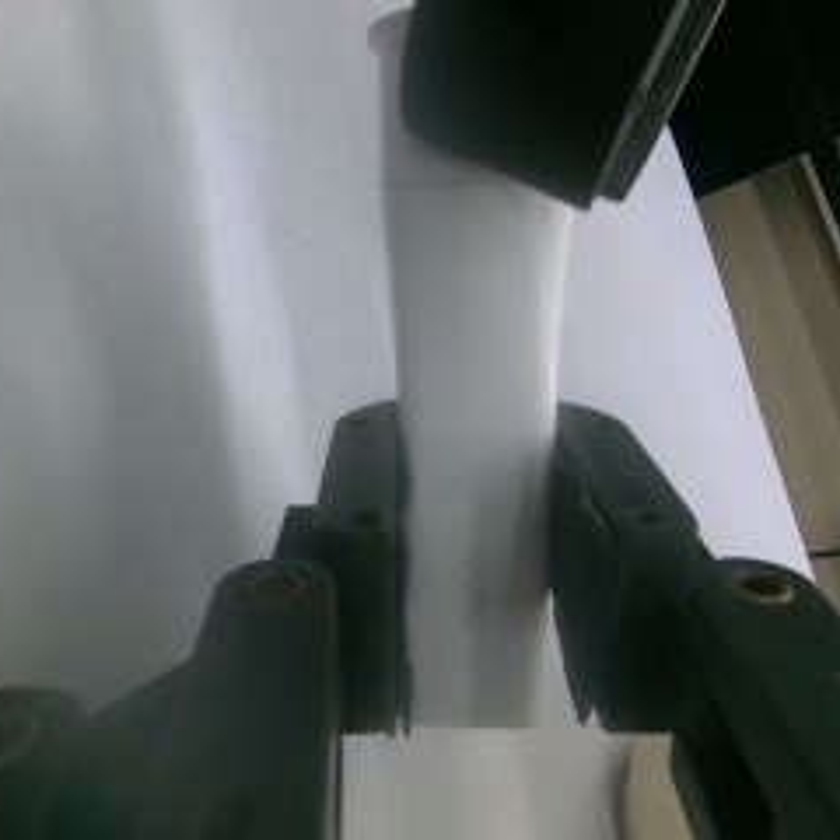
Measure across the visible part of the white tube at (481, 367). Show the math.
Real span: about 1.8 cm
Endpoints: (399, 372), (553, 363)
Span in the image = sqrt((553 - 399)^2 + (372 - 363)^2) = 154 px
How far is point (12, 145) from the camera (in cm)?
11.4
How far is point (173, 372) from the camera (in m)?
0.123
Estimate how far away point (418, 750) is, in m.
0.137
